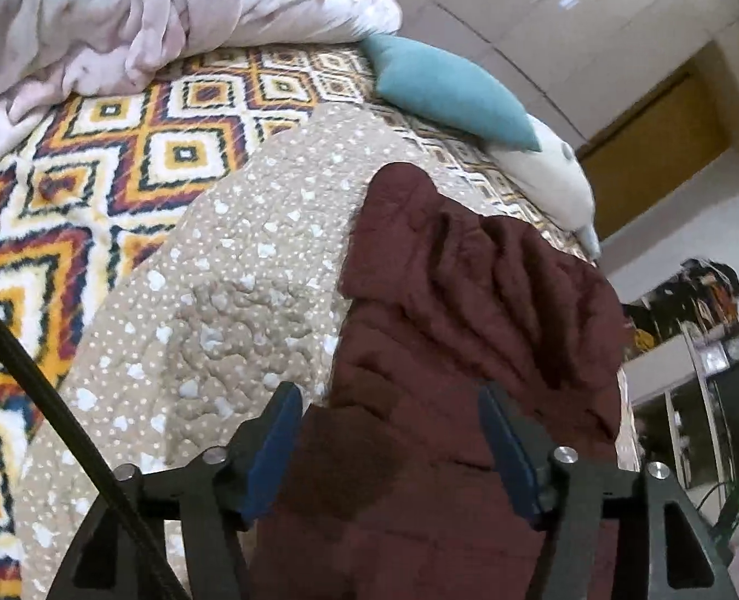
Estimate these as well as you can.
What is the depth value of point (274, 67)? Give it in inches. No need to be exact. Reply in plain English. The range from the camera to point (274, 67) is 18 in.
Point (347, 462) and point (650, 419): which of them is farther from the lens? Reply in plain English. Of point (347, 462) and point (650, 419), the more distant from the viewpoint is point (650, 419).
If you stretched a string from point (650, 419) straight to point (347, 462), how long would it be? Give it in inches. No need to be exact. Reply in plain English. The actual distance between point (650, 419) and point (347, 462) is close to 80 in.
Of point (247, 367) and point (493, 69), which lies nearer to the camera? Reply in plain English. Comparing point (247, 367) with point (493, 69), the nearer to the camera is point (247, 367).
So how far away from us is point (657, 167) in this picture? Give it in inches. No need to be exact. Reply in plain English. Point (657, 167) is at a depth of 76 in.
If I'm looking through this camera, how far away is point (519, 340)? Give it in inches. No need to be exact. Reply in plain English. Point (519, 340) appears at a camera distance of 13 in.
